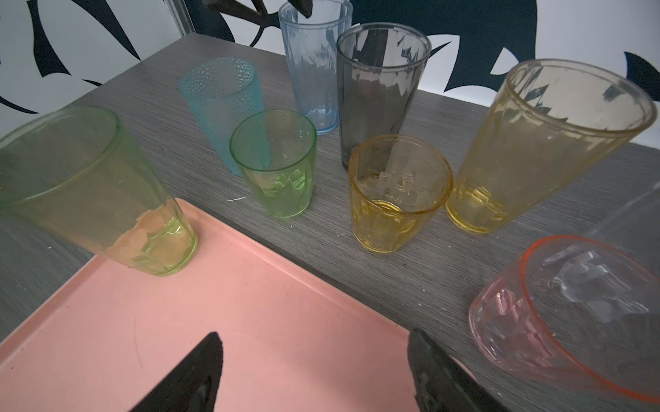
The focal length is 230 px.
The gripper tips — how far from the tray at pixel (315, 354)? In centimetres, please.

12.7 centimetres.

